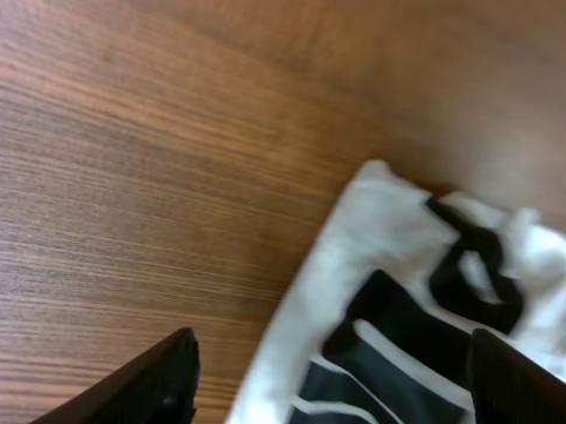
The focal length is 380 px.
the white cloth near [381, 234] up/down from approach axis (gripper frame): Down by 2.7 cm.
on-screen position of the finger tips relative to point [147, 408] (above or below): Above.
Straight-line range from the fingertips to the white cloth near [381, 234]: 11.1 cm.
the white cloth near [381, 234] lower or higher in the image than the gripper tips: Higher.
